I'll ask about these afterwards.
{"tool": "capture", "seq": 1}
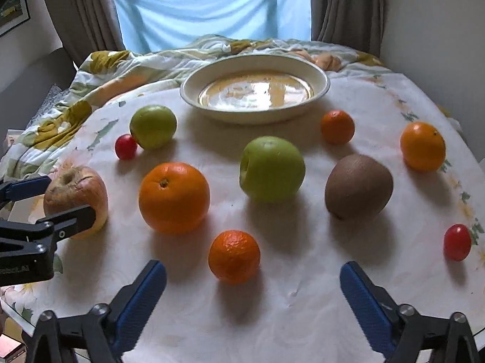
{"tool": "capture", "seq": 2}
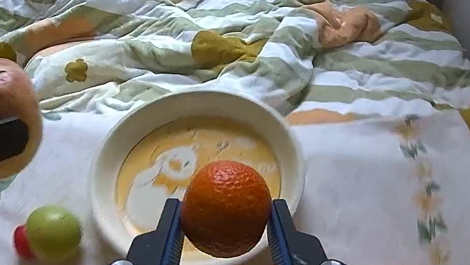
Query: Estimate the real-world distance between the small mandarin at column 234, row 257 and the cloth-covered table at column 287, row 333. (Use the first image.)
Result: about 2.5 inches
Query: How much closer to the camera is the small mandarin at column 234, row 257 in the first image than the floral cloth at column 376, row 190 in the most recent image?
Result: 6.0 inches
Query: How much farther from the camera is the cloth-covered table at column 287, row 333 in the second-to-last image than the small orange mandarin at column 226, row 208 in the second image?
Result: 0.8 inches
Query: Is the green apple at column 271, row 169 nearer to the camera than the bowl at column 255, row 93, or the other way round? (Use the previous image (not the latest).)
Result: the green apple
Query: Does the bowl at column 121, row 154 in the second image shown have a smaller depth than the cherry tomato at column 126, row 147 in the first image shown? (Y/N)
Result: N
